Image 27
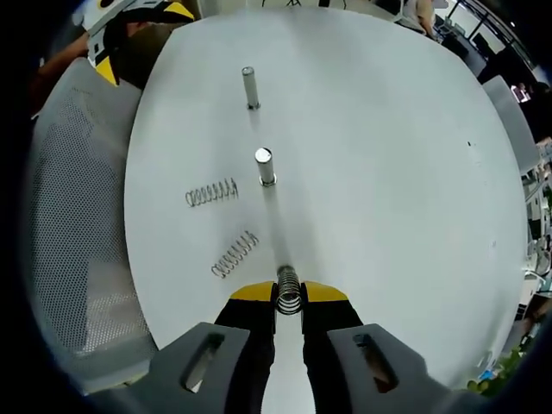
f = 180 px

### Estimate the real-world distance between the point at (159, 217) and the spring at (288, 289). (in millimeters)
about 155 millimetres

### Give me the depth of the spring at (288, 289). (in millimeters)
about 109 millimetres

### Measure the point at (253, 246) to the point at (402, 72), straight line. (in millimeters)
about 395 millimetres

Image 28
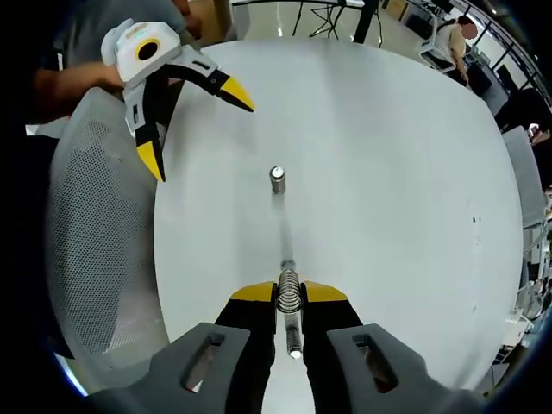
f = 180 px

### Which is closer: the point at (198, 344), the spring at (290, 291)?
the point at (198, 344)

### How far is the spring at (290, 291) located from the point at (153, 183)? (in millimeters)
about 274 millimetres

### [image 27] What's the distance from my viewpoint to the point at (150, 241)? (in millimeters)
about 160 millimetres

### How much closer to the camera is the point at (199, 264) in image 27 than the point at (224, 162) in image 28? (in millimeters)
77 millimetres

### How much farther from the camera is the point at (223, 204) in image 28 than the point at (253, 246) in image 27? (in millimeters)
60 millimetres

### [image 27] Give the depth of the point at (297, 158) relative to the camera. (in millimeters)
about 180 millimetres

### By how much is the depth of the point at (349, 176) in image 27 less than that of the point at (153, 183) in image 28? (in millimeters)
67 millimetres

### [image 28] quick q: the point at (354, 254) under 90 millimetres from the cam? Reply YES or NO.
NO

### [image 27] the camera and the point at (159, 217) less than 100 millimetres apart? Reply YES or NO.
NO

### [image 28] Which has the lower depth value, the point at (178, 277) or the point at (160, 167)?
the point at (160, 167)

